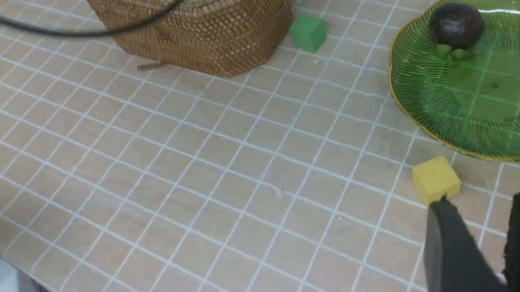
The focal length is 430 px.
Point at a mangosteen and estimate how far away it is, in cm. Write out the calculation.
Location: (457, 20)
Edges: (429, 26), (482, 33)
Apparent span = √((482 − 429)² + (33 − 26)²) = 53 px
True span ≈ 6.0 cm
Distance = focal length × true span / apparent span = 430 × 6.0 / 53 = 48.7 cm
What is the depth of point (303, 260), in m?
0.434
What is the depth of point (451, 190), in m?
0.421
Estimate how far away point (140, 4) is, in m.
0.523
